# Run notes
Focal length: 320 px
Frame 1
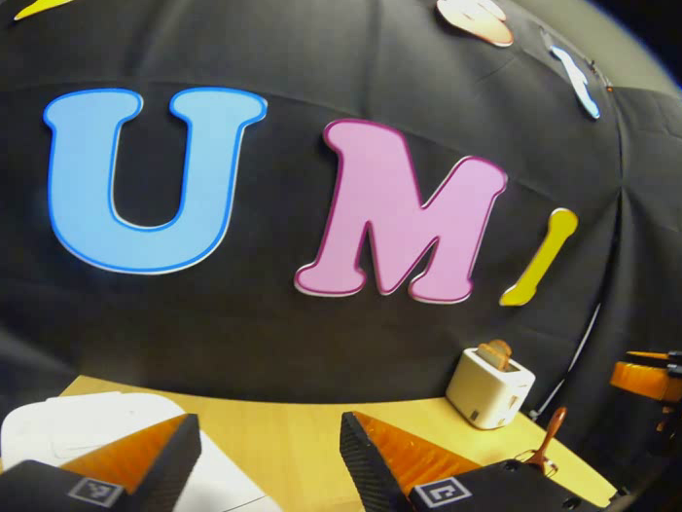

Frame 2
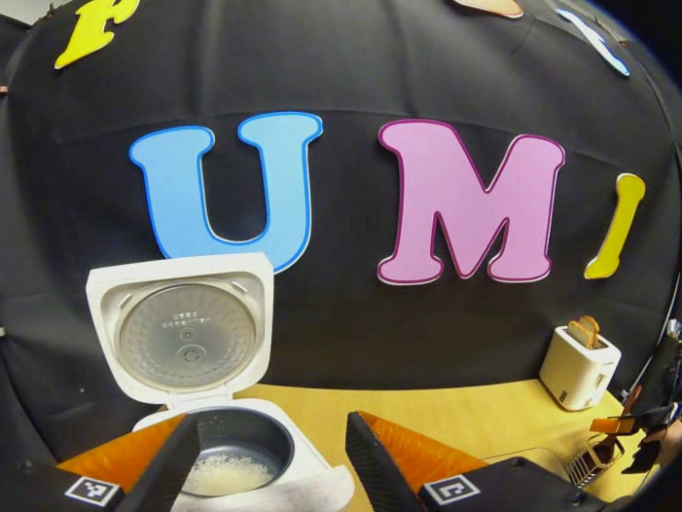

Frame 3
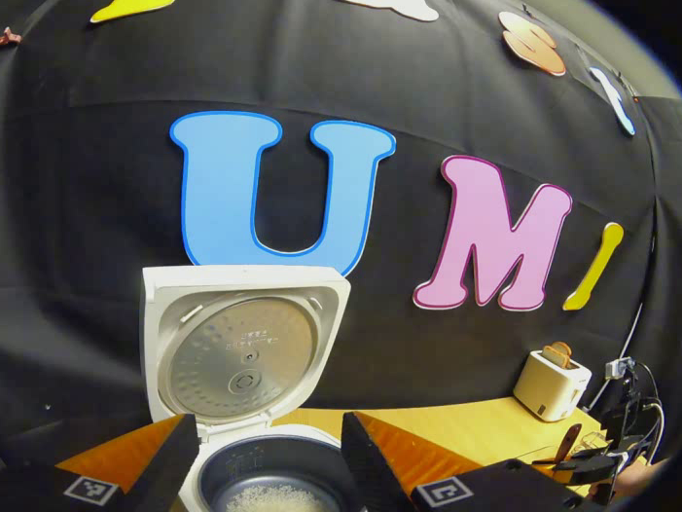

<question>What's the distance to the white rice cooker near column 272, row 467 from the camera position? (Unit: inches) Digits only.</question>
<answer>13.7</answer>
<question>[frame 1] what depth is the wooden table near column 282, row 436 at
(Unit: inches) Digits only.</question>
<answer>20.1</answer>
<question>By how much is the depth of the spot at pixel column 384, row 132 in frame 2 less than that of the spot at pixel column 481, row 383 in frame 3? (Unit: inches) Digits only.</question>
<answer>9.3</answer>
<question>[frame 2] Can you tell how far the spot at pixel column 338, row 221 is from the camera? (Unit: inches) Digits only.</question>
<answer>19.7</answer>
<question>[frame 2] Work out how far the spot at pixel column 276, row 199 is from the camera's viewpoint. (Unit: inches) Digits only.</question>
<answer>18.9</answer>
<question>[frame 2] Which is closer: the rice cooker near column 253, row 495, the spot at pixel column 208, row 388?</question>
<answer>rice cooker near column 253, row 495</answer>
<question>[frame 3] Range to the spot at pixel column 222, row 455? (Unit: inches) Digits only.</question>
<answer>11.2</answer>
